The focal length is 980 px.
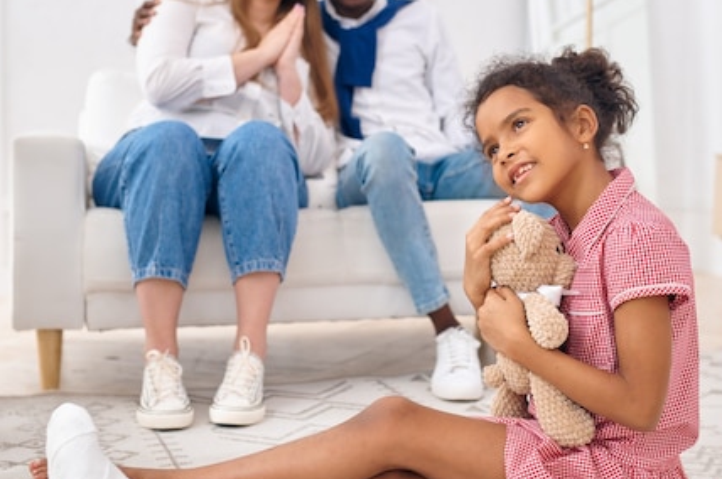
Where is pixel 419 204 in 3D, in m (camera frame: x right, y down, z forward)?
(0.12, -0.07, 2.09)

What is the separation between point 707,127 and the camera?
4388 millimetres

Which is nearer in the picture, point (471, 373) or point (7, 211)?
point (471, 373)

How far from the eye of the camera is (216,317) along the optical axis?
2.07 meters

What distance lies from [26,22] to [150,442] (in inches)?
93.6

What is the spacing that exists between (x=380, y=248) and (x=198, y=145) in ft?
1.59

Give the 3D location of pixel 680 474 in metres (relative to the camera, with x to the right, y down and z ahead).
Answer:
(0.38, 0.28, 1.16)

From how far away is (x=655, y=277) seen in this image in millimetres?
1020

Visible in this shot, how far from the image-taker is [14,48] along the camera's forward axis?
3564 mm

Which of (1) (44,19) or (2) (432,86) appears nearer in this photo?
(2) (432,86)

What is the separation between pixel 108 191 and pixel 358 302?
22.7 inches

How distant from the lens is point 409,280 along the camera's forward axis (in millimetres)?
2086

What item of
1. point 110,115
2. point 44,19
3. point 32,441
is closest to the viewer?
point 32,441

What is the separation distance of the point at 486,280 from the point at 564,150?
18 centimetres

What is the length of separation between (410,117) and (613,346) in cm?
146

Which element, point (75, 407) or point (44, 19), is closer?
point (75, 407)

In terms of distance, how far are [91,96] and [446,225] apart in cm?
101

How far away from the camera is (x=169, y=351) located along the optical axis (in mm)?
1806

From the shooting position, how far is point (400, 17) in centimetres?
251

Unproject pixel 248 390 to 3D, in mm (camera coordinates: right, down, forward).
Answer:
(-199, 268, 1755)

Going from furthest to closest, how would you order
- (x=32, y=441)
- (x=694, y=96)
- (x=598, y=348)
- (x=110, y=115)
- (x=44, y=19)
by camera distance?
(x=694, y=96)
(x=44, y=19)
(x=110, y=115)
(x=32, y=441)
(x=598, y=348)

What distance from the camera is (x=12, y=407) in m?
1.88

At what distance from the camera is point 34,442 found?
164 centimetres
